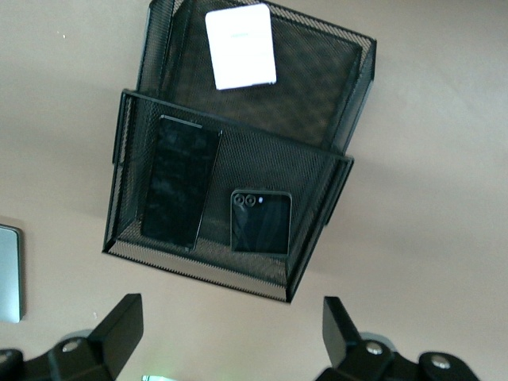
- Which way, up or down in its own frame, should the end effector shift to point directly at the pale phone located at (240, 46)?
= up
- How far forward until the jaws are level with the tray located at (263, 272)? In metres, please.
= 0.25
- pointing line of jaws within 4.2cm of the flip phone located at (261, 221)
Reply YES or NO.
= YES
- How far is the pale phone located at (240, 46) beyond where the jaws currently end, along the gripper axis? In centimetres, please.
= 22
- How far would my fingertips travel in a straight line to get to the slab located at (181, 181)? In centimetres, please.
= 22
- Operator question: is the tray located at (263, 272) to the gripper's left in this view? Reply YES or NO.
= NO
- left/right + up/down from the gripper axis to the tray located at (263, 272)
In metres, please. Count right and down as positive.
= 0.02, 0.08
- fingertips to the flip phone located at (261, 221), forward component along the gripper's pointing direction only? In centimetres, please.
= 20
